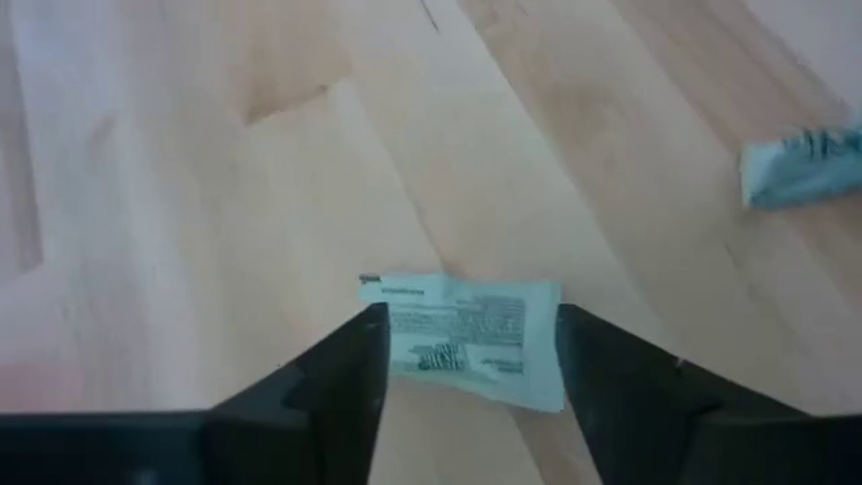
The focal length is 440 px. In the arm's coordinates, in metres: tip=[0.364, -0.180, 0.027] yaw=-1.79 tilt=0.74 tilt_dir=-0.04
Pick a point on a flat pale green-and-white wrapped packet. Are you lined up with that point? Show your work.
Flat pale green-and-white wrapped packet: pixel (468, 340)
Going straight down, the gripper lands at: (476, 325)
Gap right in the image: about -0.002 m
Gap up in the image: about -0.004 m
Image right, in the arm's axes = (cos(yaw), sin(yaw)) = (cos(-1.79), sin(-1.79)) = (-0.217, -0.976)
Image up, in the arm's axes = (-sin(yaw), cos(yaw)) = (0.976, -0.217)
Move = gap right * image right + gap up * image up = -0.002 * (-0.217, -0.976) + (-0.004) * (0.976, -0.217) = (-0.003, 0.003) m
Target = tip + move = (0.364, -0.180) + (-0.003, 0.003) = (0.361, -0.177) m
Length of the move = sqrt((-0.003)^2 + 0.003^2) = 0.004 m
Lined up (within 0.02 m)? 0.004 < 0.02, so yes
